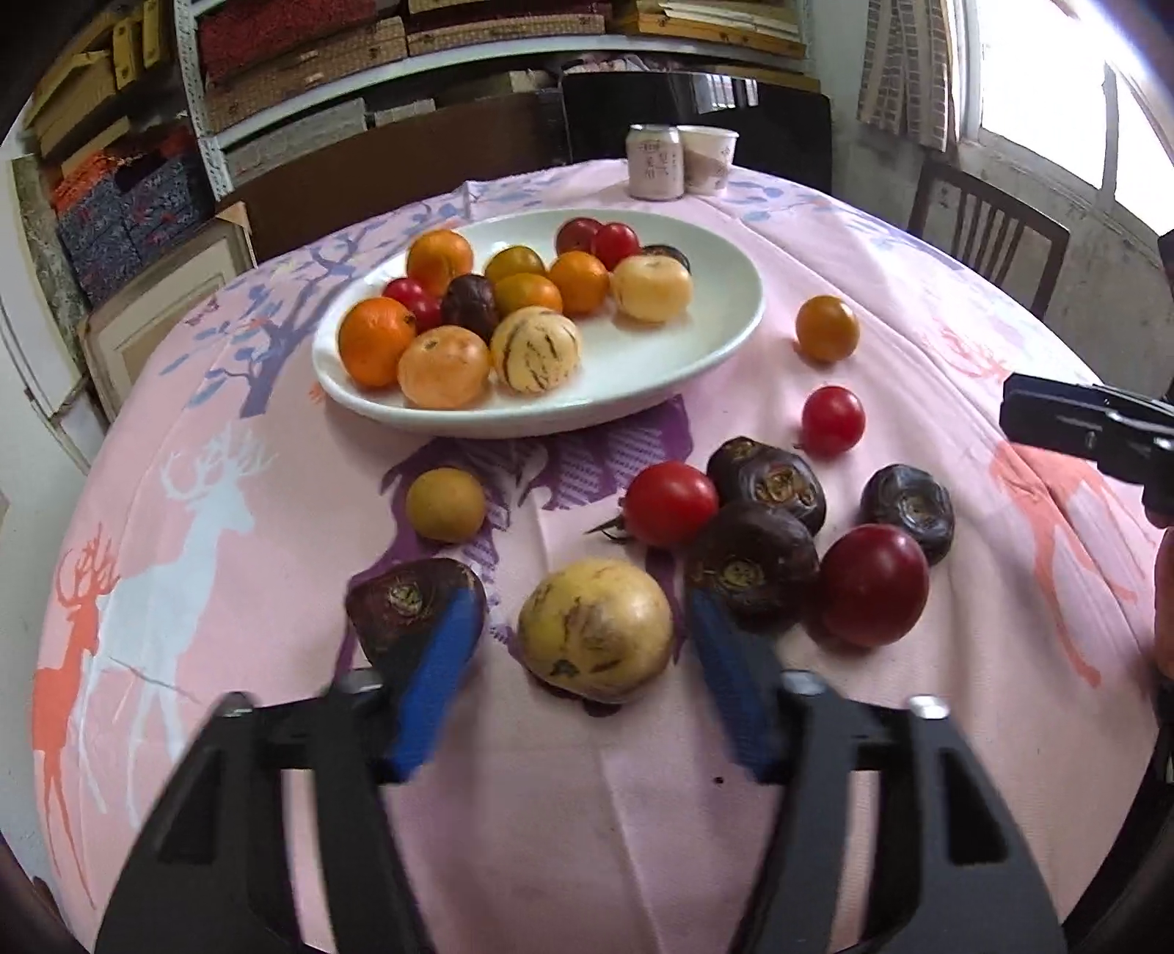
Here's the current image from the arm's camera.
Does dragging the dark red plum near 872,585 rightward take it away from the middle of the image?
a. yes
b. no
a
With only the camera's flash as light, would the yellow striped melon near 596,632 receive less flash light than the small yellow fruit near 446,505?
a. no
b. yes
a
Suppose an object were set at the exact midpoint of the dark red plum near 872,585 and the small yellow fruit near 446,505. Would it show up right of the dark red plum near 872,585 in the image?
a. yes
b. no
b
